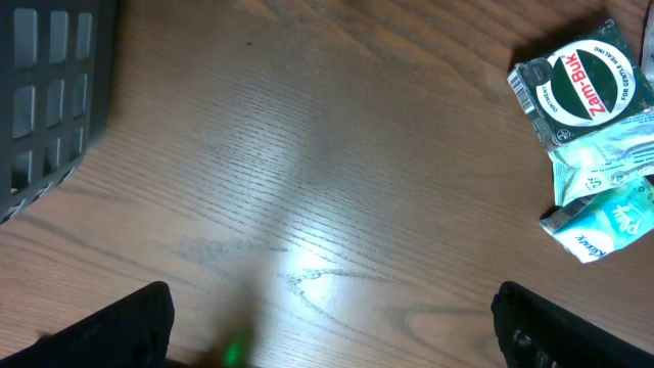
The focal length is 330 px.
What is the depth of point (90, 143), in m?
0.25
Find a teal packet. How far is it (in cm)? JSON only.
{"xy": [605, 219], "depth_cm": 25.2}
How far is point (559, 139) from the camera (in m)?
0.22
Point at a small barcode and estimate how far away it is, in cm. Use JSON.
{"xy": [514, 78], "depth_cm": 23.0}
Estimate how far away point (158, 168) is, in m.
0.28
